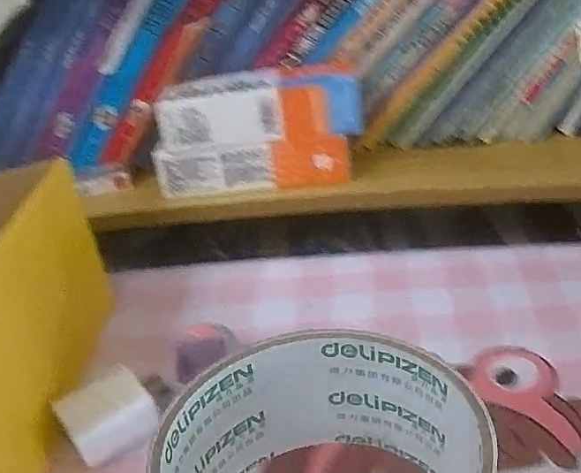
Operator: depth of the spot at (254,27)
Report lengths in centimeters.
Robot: Roughly 50.1 cm
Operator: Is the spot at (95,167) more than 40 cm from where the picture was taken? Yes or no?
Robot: Yes
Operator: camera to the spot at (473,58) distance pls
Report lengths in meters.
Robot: Roughly 0.493 m
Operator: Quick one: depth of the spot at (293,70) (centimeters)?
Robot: Roughly 49.5 cm
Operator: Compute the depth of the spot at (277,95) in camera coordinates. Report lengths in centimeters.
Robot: Roughly 46.7 cm
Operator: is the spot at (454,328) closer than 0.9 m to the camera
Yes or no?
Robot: Yes
